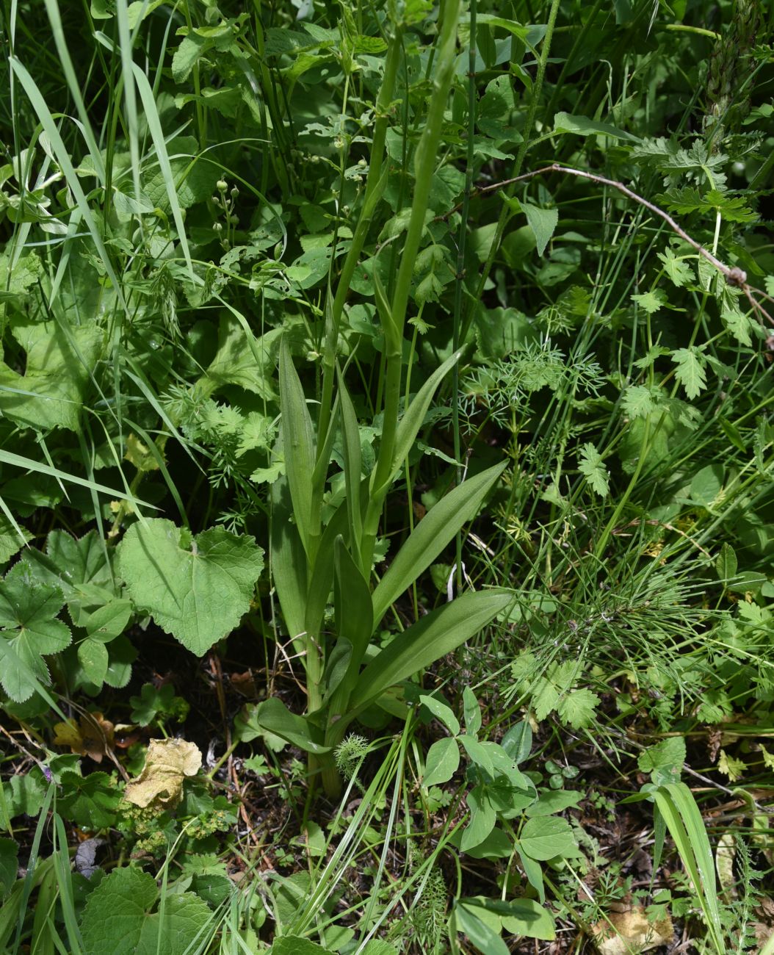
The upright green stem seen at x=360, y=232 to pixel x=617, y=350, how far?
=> around 27.9 centimeters
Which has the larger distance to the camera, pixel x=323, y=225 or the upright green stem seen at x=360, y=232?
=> pixel x=323, y=225
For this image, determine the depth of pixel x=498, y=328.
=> around 79.7 centimeters
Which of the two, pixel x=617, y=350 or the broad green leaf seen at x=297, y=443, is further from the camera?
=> pixel x=617, y=350
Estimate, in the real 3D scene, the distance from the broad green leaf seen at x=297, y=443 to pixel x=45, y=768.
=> around 24.4 centimeters
